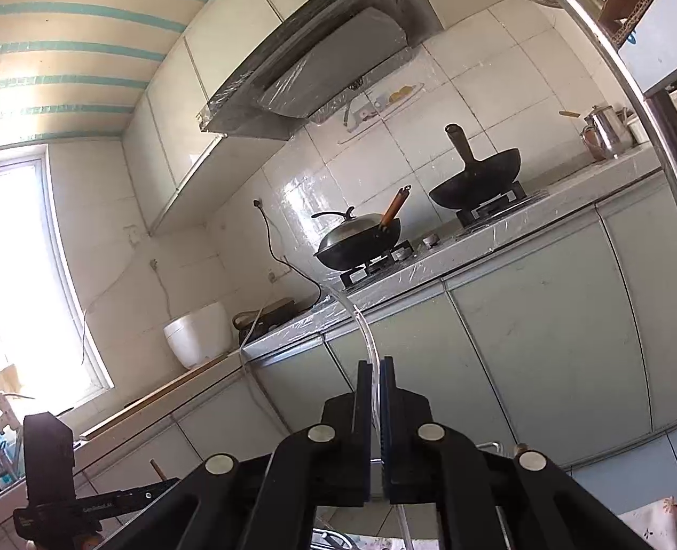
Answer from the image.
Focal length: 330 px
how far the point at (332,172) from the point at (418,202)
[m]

Going straight from the point at (332,172) to the point at (418,202) covers 0.42 m.

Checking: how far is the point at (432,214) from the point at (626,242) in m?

As the crow flies, the point at (432,214) to the point at (626,242) is 0.82 m.

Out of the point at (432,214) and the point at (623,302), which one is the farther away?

Between the point at (432,214) and the point at (623,302), the object deeper in the scene is the point at (432,214).

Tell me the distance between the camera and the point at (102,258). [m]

The camera sees the point at (102,258) at a depth of 1.33 m.

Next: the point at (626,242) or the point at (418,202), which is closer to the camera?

Between the point at (626,242) and the point at (418,202), the lens is nearest to the point at (626,242).

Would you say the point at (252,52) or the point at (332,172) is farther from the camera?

Of the point at (252,52) and the point at (332,172), the one sitting further away is the point at (332,172).

